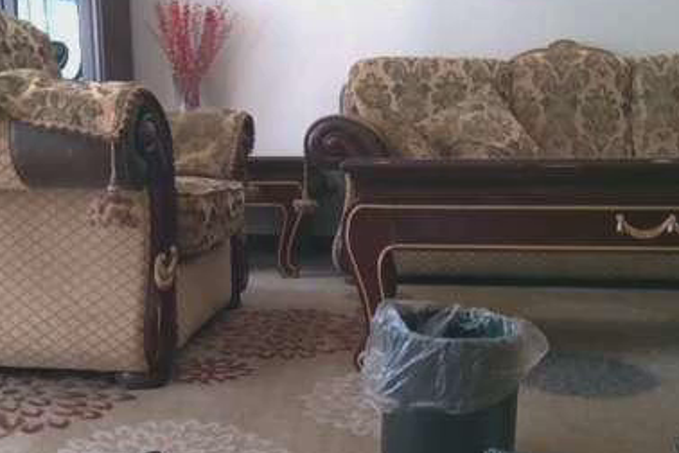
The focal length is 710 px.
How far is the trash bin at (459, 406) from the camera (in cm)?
112.6
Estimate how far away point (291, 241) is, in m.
2.98
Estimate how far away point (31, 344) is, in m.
1.59
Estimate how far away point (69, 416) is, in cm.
145.7
